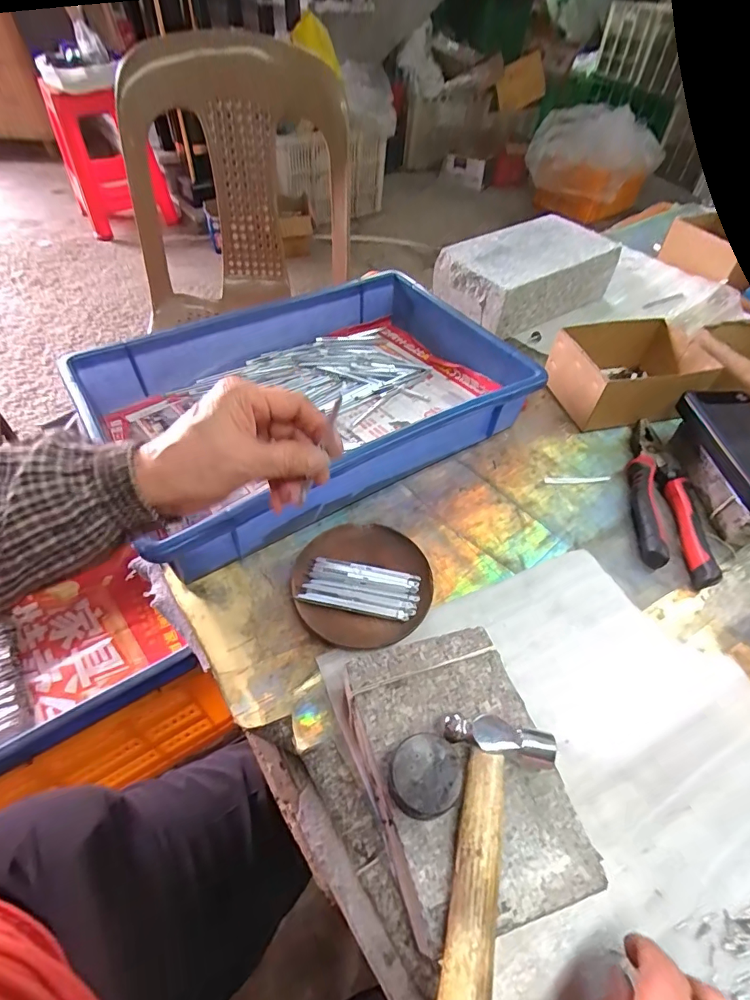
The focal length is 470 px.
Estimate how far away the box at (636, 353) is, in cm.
56.1
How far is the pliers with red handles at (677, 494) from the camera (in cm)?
47.7
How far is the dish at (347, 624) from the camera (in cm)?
39.9
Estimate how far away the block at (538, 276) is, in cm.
71.2
